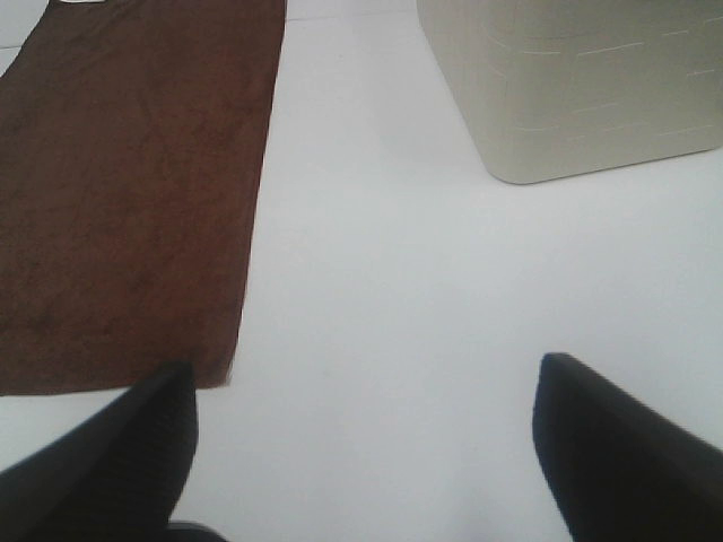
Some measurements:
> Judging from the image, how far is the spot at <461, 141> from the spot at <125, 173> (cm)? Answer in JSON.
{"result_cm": 29.7}
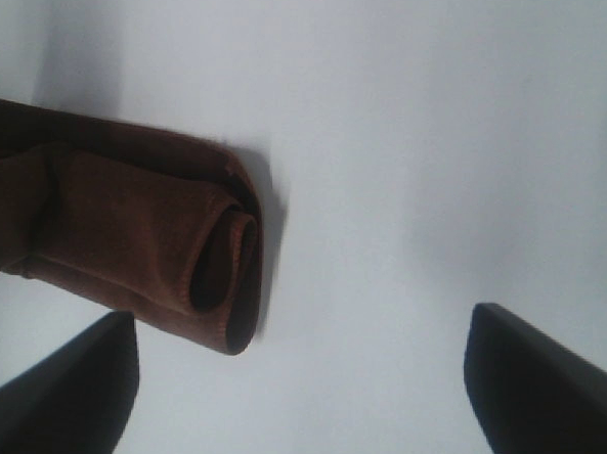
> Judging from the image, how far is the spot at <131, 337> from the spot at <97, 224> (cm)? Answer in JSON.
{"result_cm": 14.7}
